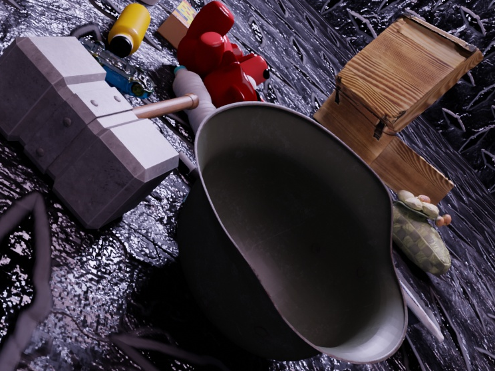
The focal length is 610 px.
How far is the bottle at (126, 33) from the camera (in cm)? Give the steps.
Edges: (140, 4), (115, 55)
Actual size: about 8.0 cm
Size in the image = sqrt((140 - 115)^2 + (55 - 4)^2) = 57 px
Distance = focal length * actual size / size in the image = 610 * 8.0 / 57 = 85.6 cm
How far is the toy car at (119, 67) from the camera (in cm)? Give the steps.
Edges: (80, 41), (154, 88)
Actual size: about 10.7 cm
Size in the image = sqrt((154 - 80)^2 + (88 - 41)^2) = 88 px
Distance = focal length * actual size / size in the image = 610 * 10.7 / 88 = 74.2 cm
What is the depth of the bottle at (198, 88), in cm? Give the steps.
Edges: (178, 65), (204, 119)
Actual size: about 8.5 cm
Size in the image = sqrt((204 - 178)^2 + (119 - 65)^2) = 60 px
Distance = focal length * actual size / size in the image = 610 * 8.5 / 60 = 86.4 cm
